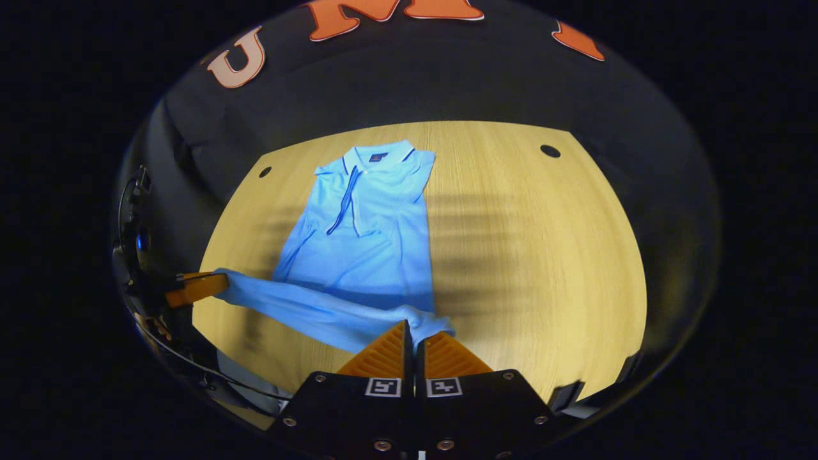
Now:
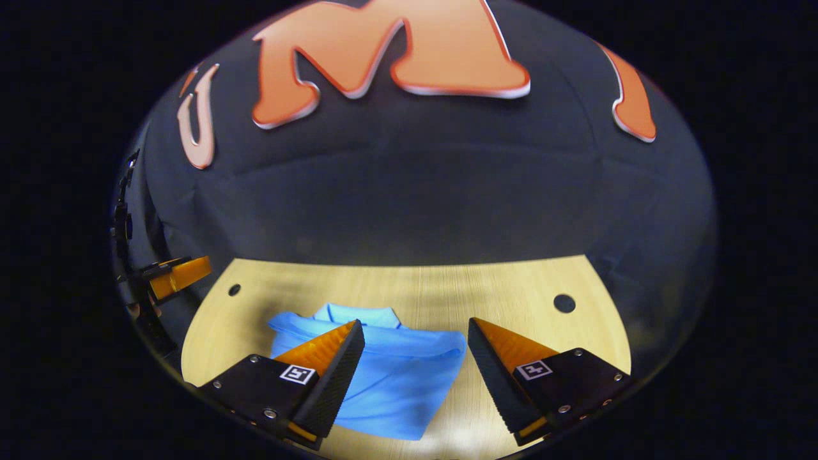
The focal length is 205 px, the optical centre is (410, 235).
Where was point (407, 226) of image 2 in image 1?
[417, 88]
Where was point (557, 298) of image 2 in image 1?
[543, 146]
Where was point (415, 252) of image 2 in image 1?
[424, 110]
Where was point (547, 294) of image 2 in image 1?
[533, 146]
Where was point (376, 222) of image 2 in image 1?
[395, 87]
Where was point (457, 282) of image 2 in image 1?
[458, 132]
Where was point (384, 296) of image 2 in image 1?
[400, 138]
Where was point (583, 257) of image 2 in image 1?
[568, 132]
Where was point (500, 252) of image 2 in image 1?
[490, 113]
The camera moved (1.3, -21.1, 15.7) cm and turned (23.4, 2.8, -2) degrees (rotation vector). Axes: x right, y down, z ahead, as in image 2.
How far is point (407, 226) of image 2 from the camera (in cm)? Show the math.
Same point in image 1: (417, 88)
Lens distortion: too large to triangulate
Depth by eye ≈ 36.7 cm
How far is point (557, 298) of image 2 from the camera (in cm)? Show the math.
Same point in image 1: (543, 146)
Lens distortion: too large to triangulate
Depth by eye ≈ 34.1 cm
